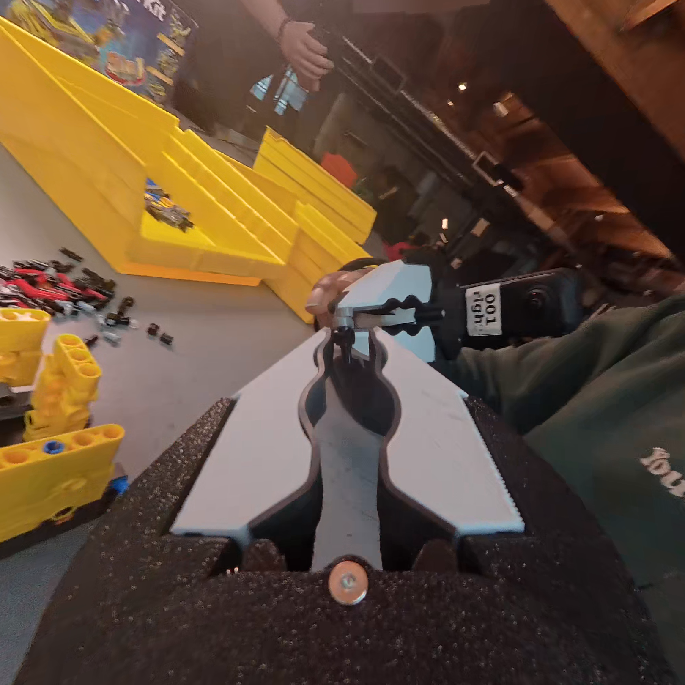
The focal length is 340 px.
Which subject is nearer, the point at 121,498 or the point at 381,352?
the point at 121,498

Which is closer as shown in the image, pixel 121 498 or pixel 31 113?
pixel 121 498

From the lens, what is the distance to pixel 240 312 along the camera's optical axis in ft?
1.333

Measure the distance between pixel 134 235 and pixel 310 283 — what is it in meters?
0.220

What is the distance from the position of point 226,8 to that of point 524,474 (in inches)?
44.13

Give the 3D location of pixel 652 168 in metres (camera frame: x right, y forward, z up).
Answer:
(3.013, 3.295, 1.667)

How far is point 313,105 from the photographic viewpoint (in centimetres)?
477.5

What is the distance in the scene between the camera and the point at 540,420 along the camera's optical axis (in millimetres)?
372

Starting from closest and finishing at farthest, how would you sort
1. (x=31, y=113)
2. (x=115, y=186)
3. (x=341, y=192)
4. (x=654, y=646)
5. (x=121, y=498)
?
1. (x=654, y=646)
2. (x=121, y=498)
3. (x=115, y=186)
4. (x=31, y=113)
5. (x=341, y=192)

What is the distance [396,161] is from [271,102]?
5.801ft

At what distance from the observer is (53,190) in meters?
0.356

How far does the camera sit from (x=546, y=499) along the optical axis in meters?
0.065

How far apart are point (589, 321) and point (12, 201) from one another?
0.568 m

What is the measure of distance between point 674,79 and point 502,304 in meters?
4.472

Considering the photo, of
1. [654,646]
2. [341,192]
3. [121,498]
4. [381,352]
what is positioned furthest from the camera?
[341,192]

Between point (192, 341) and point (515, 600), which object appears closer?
point (515, 600)

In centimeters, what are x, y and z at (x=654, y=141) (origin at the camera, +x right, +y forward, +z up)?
(290.4, 317.2, 184.5)

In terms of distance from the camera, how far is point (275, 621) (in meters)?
0.045

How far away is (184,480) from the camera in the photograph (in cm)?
7.2

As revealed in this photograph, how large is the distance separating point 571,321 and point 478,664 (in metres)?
0.227

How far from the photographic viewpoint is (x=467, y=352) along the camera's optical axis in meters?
0.433

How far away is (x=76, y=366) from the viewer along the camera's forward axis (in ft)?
0.410

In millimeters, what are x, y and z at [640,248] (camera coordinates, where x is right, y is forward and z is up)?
(4257, 4762, 1310)
